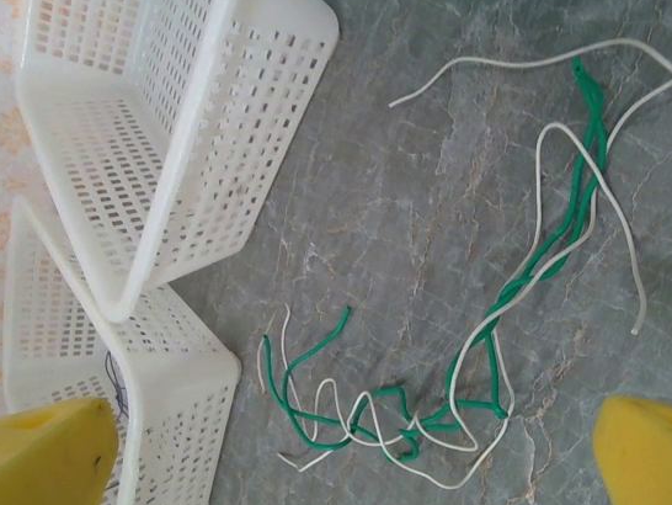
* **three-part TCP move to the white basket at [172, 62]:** 169 mm left, 24 mm up and 408 mm forward
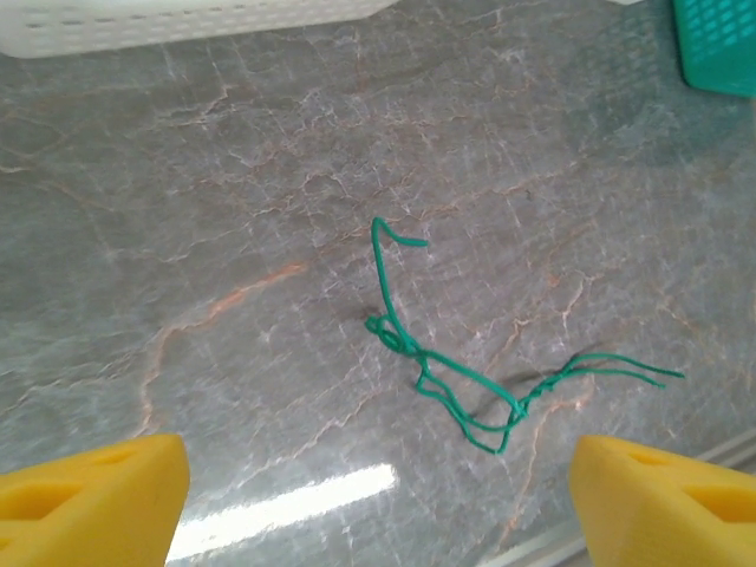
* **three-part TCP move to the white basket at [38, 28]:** 137 mm left, 84 mm up and 139 mm forward
